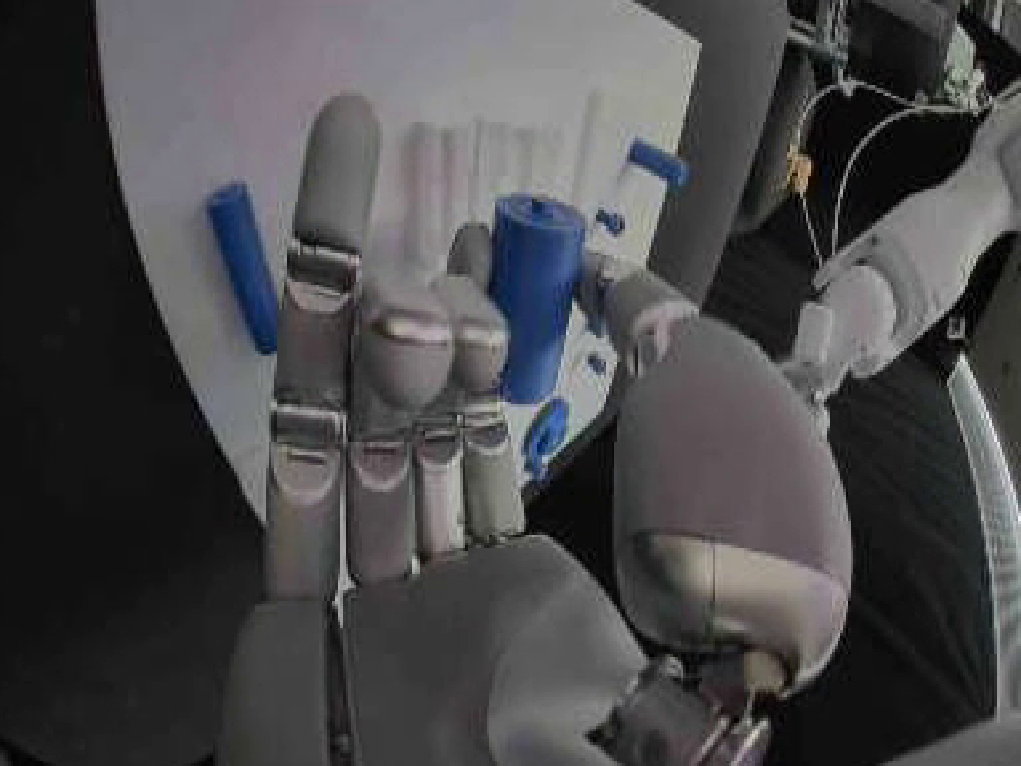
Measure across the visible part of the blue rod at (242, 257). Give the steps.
True size ≈ 5.0 cm
Edges: (224, 187), (267, 355)
Apparent size = √((267 − 224)² + (355 − 187)²) = 173 px
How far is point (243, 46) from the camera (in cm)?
7.6
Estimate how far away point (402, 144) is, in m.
0.131
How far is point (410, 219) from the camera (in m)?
0.149
